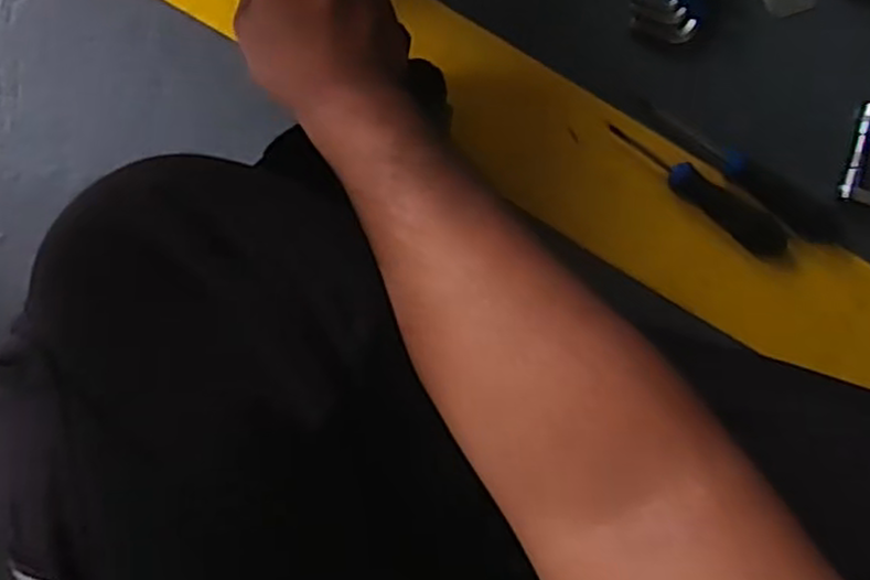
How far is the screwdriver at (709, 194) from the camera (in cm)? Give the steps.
Opposite edges: (607, 122), (788, 255)
True size across the view ≈ 16.3 cm
Size in pixels = √((788 − 607)² + (255 − 122)²) = 225 px
Focal length ≈ 800 px
Depth = focal length × true size / size in pixels = 800 × 16.3 / 225 = 58.0 cm
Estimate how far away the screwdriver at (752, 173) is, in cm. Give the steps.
Opposite edges: (648, 116), (842, 240)
True size across the view ≈ 17.0 cm
Size in pixels = √((842 − 648)² + (240 − 116)²) = 230 px
Depth = focal length × true size / size in pixels = 800 × 17.0 / 230 = 59.1 cm
